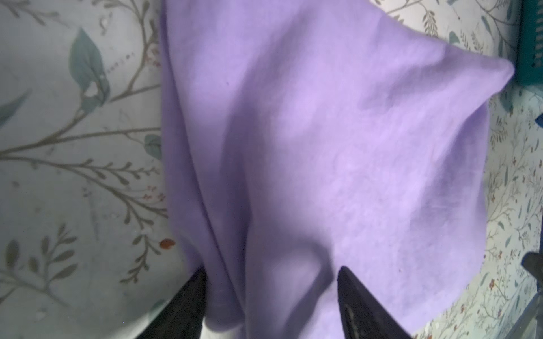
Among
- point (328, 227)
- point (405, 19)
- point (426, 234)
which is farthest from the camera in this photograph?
point (405, 19)

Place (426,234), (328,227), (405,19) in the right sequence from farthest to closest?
(405,19) > (426,234) > (328,227)

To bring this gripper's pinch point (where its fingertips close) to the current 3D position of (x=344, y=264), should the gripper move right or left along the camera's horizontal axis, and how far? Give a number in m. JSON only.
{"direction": "right", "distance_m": 0.040}

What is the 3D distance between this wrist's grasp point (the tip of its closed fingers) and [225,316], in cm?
3.0

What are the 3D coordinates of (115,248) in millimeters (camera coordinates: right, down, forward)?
(-69, 32, 83)

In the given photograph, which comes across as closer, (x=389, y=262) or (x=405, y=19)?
(x=389, y=262)

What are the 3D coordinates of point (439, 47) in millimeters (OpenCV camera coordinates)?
(98, -67, 111)

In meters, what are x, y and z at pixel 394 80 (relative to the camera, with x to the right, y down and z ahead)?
(0.065, -0.045, 0.101)

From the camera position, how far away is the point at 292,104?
0.259 feet

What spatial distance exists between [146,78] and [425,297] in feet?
0.646

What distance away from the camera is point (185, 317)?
0.230 feet

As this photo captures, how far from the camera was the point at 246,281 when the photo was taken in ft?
0.297

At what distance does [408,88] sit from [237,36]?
0.303ft

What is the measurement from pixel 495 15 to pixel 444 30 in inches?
4.83

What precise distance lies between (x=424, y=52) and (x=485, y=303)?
0.394m

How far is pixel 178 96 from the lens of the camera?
86mm

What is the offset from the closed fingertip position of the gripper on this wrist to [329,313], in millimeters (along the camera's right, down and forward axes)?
(32, 23, 10)

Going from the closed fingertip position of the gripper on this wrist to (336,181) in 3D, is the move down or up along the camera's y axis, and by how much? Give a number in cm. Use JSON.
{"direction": "up", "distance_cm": 4.6}

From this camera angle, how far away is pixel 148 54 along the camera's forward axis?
0.083 m

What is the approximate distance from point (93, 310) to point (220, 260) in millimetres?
55

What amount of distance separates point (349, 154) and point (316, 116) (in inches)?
1.03

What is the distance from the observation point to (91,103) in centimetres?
7.7

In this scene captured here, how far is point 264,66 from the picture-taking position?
0.257 feet

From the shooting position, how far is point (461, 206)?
0.130 m

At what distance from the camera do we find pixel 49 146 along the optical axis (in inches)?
2.84

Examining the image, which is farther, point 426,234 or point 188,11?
point 426,234

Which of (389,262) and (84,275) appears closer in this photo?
(84,275)
